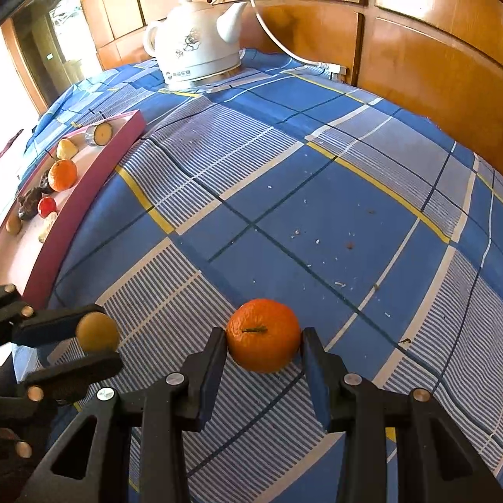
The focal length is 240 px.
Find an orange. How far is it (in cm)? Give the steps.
Pixel: (262, 332)
Edge pixels: (226, 335), (300, 335)
Size in pixels = 300 - 226 = 74 px
Physical size ≈ 3.6 cm
Distance from the camera = focal length × physical size / size in pixels = 240 × 3.6 / 74 = 11.7 cm
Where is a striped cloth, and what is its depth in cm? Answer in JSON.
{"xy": [286, 184], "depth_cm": 19.1}
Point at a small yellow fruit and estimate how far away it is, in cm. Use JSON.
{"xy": [97, 332], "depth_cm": 9.1}
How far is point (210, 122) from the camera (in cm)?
23.6
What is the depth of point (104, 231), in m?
0.168
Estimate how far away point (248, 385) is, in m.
0.127
